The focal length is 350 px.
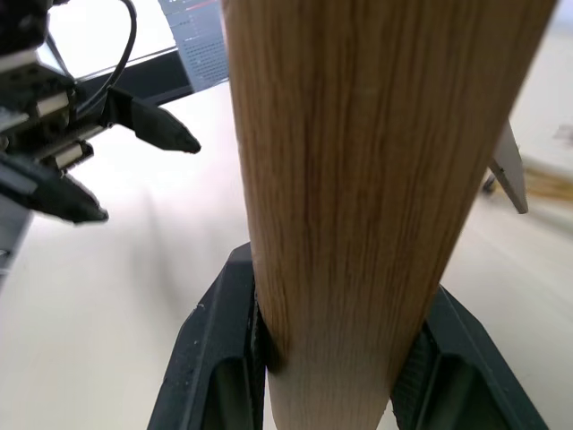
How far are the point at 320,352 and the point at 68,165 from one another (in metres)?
0.218

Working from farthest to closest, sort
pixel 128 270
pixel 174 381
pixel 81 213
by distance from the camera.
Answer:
pixel 128 270 → pixel 81 213 → pixel 174 381

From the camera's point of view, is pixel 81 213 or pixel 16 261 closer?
pixel 81 213

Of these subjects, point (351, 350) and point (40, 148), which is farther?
point (40, 148)

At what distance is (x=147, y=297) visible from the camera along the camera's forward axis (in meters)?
0.272

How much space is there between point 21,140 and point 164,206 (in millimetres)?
173

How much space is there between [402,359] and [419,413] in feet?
0.034

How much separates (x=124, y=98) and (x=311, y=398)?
22.4cm

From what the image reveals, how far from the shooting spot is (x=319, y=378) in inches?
2.66

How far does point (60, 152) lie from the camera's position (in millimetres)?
214

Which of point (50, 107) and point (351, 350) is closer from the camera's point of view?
point (351, 350)

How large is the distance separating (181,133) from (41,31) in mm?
89

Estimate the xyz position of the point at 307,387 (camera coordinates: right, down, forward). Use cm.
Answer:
(0.5, 3.4, 7.0)

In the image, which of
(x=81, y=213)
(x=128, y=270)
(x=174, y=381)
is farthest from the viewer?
(x=128, y=270)

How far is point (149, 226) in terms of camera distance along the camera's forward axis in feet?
1.130

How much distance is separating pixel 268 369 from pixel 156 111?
0.663 feet

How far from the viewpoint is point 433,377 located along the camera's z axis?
0.060 meters

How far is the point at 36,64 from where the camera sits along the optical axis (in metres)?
0.198

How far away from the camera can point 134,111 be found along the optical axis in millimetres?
230

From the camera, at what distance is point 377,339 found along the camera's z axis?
0.201 feet

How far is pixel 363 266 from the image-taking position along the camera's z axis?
2.08 inches

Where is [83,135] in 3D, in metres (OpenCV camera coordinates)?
(-0.127, -0.051, 0.225)

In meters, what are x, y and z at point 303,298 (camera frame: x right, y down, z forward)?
(0.003, 0.013, 0.056)
